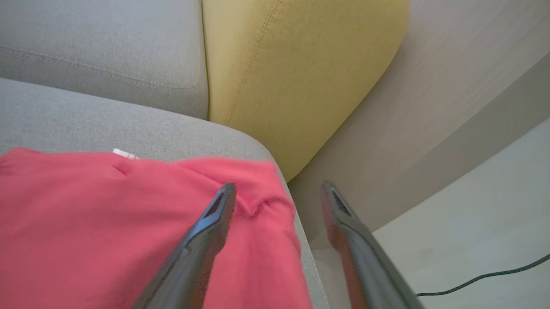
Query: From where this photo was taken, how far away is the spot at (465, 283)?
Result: Approx. 44.8 cm
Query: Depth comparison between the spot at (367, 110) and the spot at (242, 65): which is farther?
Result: The spot at (367, 110)
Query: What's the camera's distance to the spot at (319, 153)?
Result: Approx. 62.2 cm
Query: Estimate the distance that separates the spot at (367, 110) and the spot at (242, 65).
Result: Approx. 30.5 cm
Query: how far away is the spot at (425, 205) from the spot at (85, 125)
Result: Approx. 67.0 cm
